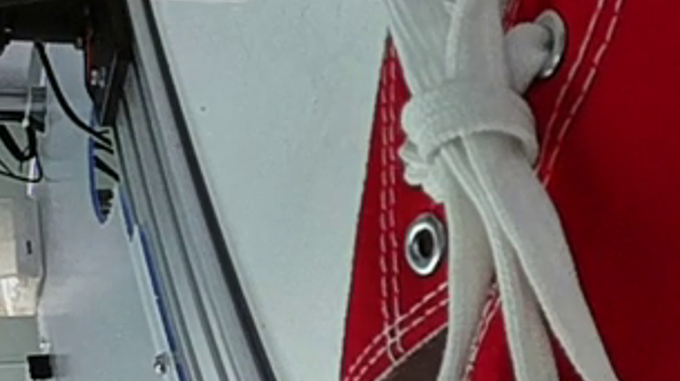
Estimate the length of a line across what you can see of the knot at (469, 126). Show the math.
True span ≈ 1.8 cm
Edges: (405, 143), (531, 111)
Span in pixels = √((531 − 405)² + (143 − 111)²) = 130 px
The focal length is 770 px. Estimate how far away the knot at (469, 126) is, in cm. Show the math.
Distance = focal length × true span ÷ span in pixels = 770 × 1.8 ÷ 130 = 10.7 cm
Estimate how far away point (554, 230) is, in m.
0.098
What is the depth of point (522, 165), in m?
0.101
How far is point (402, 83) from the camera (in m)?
0.130
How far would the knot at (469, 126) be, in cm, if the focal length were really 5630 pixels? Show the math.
Distance = focal length × true span ÷ span in pixels = 5630 × 1.8 ÷ 130 = 78.0 cm
